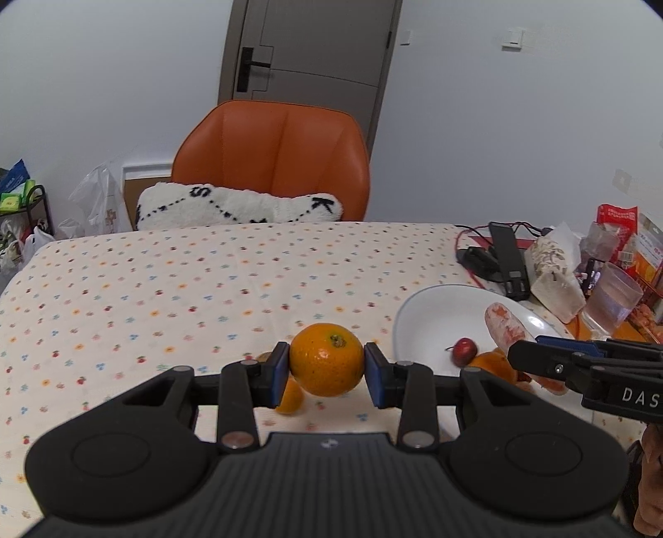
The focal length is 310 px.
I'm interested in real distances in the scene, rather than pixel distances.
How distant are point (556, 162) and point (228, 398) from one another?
3.423ft

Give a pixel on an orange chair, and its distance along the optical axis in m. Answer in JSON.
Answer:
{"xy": [273, 161], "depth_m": 0.720}

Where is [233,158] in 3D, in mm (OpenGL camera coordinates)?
(-234, 290, -693)

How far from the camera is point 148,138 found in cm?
123.2

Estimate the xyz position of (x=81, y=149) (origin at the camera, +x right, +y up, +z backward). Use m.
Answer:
(-1.259, 0.649, -1.088)

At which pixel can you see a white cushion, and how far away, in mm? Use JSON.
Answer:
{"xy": [240, 207], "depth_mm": 636}

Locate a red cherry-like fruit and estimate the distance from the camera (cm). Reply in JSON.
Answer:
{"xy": [463, 350], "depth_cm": 24.2}

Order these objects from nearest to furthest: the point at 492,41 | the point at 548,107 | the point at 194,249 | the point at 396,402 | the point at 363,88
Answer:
the point at 396,402
the point at 194,249
the point at 548,107
the point at 492,41
the point at 363,88

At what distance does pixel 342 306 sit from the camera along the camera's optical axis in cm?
30.8

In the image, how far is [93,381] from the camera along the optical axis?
0.176 m

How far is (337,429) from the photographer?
19.4cm

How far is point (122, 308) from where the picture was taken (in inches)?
9.67

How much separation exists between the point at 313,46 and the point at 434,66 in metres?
0.609

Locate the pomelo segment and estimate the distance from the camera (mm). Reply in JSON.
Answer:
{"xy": [503, 327], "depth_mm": 183}

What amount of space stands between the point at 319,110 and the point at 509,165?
0.681 meters

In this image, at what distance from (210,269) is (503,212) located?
39.22 inches

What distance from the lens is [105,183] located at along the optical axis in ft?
3.562

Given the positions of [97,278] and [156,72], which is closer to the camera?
[97,278]

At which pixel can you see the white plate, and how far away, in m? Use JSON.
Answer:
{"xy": [431, 314], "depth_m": 0.278}

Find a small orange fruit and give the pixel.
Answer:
(290,398)

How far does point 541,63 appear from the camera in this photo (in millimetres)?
646

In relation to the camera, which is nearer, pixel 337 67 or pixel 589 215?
pixel 589 215

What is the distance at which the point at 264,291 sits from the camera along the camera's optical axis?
1.004ft
